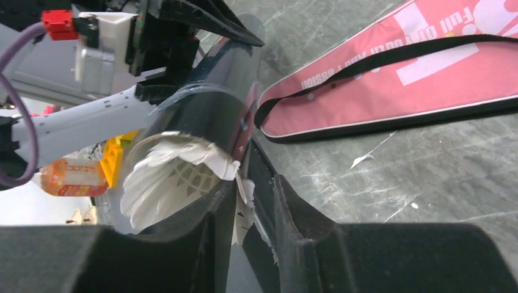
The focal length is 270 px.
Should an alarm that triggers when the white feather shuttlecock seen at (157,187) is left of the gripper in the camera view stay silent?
no

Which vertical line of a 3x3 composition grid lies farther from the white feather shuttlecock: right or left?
right

